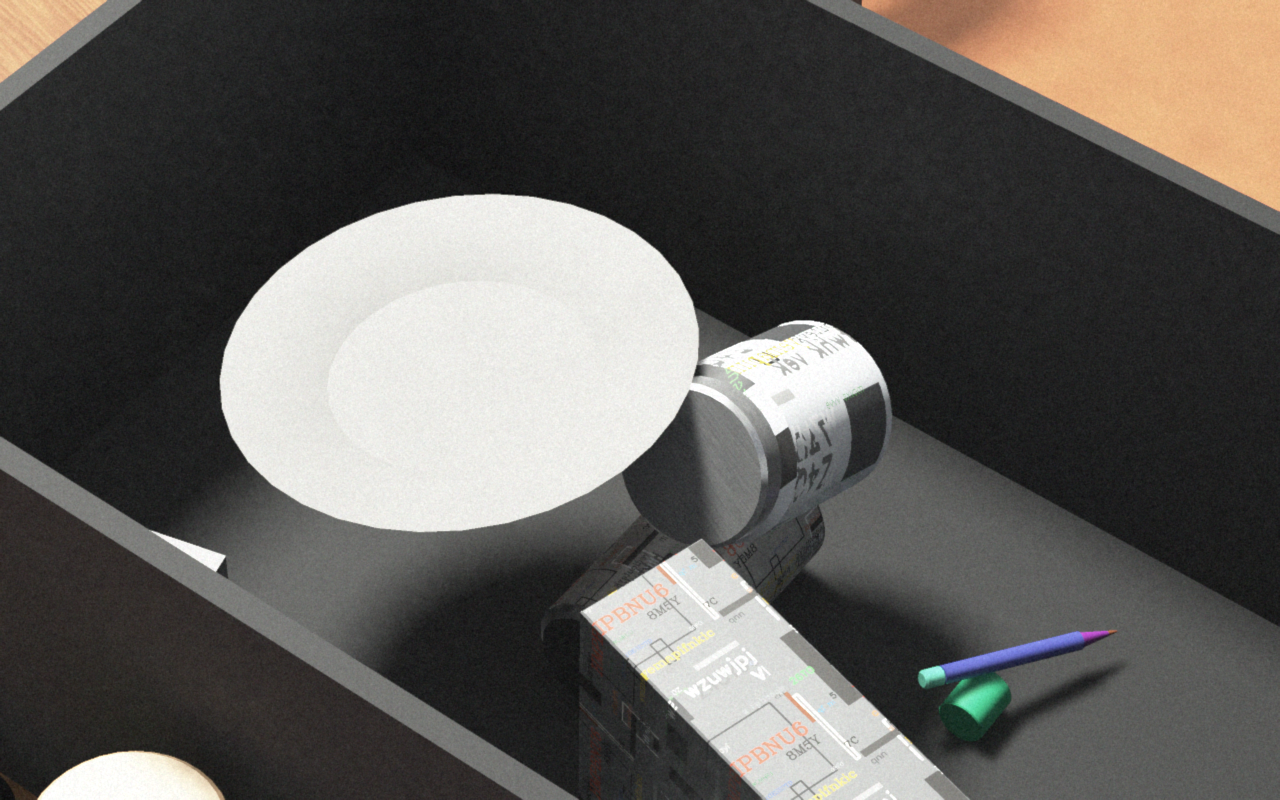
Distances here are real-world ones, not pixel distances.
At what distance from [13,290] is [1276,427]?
52.8 cm

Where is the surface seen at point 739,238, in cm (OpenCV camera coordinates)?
(4.5, -7.3, 151.2)

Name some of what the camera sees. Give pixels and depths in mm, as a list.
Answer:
- plate (459, 363): 1340 mm
- cylinder (975, 706): 1387 mm

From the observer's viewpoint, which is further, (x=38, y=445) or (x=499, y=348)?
(x=38, y=445)

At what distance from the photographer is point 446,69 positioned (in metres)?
1.57

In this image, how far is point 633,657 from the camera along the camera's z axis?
48.66 inches

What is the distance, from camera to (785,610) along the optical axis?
1.45m

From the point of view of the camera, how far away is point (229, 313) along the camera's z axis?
1.55 meters

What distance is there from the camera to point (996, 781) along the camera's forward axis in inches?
54.63

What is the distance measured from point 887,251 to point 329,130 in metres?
0.28

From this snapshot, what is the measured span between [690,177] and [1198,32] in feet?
5.14

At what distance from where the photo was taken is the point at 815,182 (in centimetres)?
145.4

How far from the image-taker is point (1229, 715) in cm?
141.3

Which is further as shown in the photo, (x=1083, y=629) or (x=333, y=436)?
(x=1083, y=629)

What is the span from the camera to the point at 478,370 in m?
1.34

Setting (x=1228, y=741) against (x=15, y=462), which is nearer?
(x=15, y=462)

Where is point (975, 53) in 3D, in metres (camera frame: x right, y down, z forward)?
(0.298, -0.307, 2.957)

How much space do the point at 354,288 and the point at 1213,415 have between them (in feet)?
1.18
